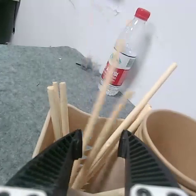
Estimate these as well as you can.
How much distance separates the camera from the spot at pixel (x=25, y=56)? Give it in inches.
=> 22.0 inches
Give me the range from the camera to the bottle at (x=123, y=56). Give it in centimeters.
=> 49.3 centimeters
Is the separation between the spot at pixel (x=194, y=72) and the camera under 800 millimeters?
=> yes
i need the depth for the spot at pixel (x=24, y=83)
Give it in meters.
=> 0.456 meters
